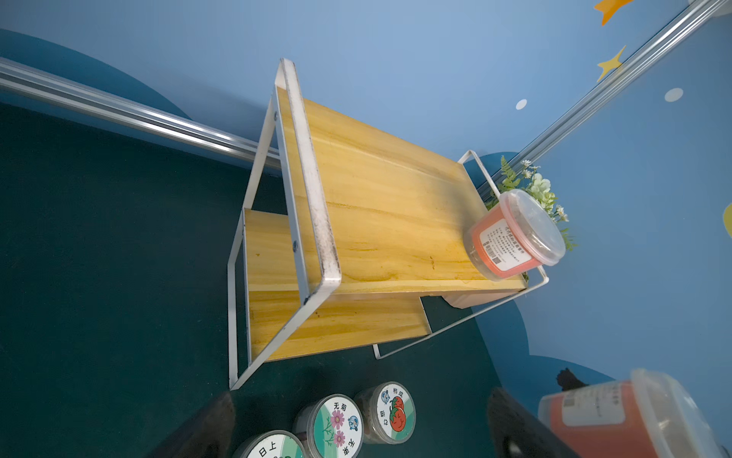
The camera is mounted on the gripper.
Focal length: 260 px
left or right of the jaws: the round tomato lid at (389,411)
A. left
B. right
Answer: B. right
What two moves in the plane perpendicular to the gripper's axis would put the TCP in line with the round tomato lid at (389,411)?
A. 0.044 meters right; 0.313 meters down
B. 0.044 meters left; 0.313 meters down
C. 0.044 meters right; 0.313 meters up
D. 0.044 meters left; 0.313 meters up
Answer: A. 0.044 meters right; 0.313 meters down
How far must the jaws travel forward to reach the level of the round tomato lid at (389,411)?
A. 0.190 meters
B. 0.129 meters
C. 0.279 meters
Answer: A. 0.190 meters
